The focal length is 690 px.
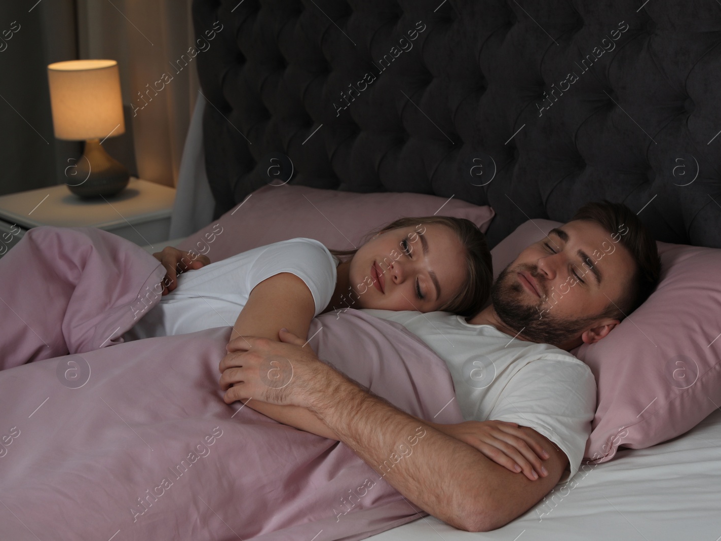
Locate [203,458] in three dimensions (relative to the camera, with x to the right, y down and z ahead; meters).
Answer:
(-0.24, 0.29, 1.07)

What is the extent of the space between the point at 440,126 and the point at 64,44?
85.9 inches

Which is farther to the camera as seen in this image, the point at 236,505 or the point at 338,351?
the point at 338,351

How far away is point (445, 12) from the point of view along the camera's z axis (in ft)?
6.05

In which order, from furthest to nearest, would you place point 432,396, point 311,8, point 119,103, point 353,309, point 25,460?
point 119,103
point 311,8
point 353,309
point 432,396
point 25,460

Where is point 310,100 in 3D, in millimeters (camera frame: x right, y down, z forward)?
(-159, -546, 2229)

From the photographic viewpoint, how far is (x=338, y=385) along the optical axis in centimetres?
116

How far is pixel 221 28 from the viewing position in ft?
8.06

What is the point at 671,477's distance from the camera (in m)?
1.15

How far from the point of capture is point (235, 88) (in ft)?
8.07

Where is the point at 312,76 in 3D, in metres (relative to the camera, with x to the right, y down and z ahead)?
(-0.15, -0.62, 2.23)

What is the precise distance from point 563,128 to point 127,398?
1.14 metres

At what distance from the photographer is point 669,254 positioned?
4.78 feet

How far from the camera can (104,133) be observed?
2.73 metres

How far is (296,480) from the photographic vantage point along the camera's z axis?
1.13 meters

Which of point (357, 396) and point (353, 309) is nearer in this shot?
point (357, 396)

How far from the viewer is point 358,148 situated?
214 centimetres

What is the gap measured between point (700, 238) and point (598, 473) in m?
0.61

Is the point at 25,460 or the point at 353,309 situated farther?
the point at 353,309

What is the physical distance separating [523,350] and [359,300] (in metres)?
0.40

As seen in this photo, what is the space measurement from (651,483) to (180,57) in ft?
7.71

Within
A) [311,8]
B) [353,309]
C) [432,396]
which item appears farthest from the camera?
[311,8]

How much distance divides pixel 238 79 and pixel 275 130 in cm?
25
